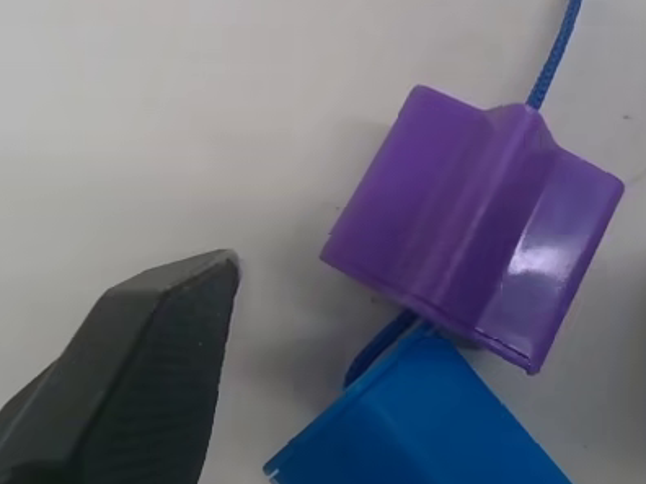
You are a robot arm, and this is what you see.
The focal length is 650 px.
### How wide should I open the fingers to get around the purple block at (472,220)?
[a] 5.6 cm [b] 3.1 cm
[b]

